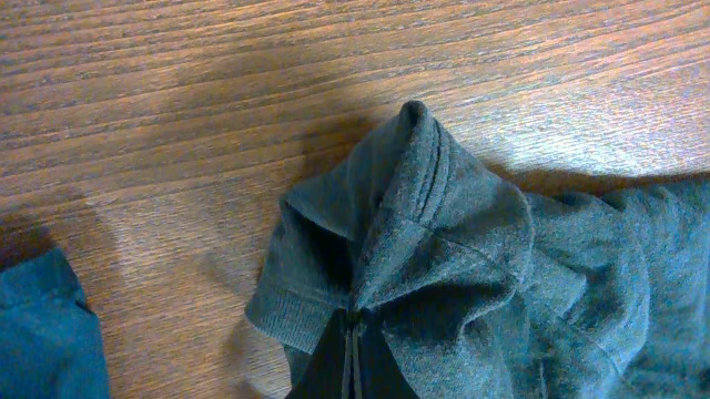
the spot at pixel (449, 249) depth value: 4.5in
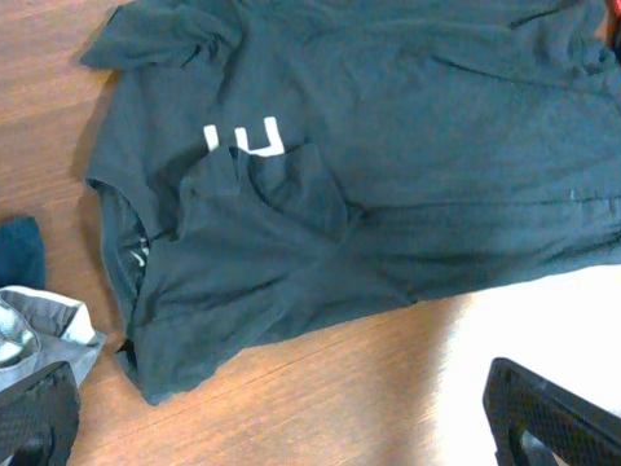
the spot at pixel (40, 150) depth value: 16.1in
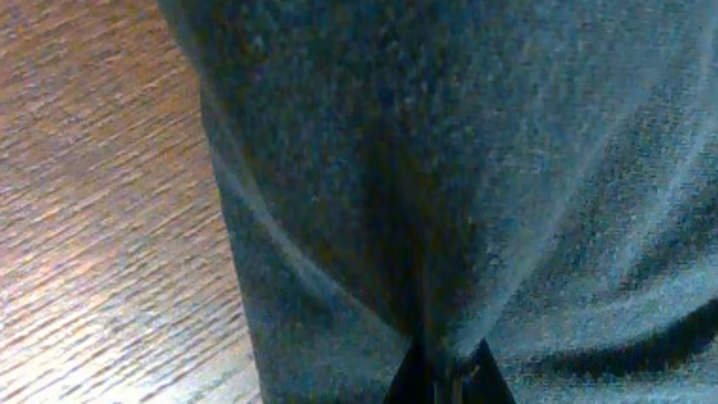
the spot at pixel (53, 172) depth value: 4.9in
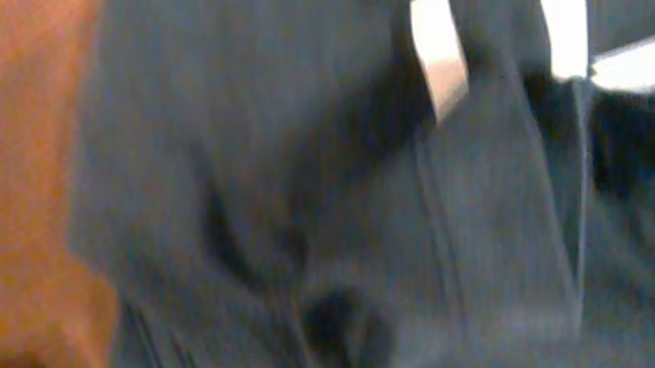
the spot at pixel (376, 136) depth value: 5.6in
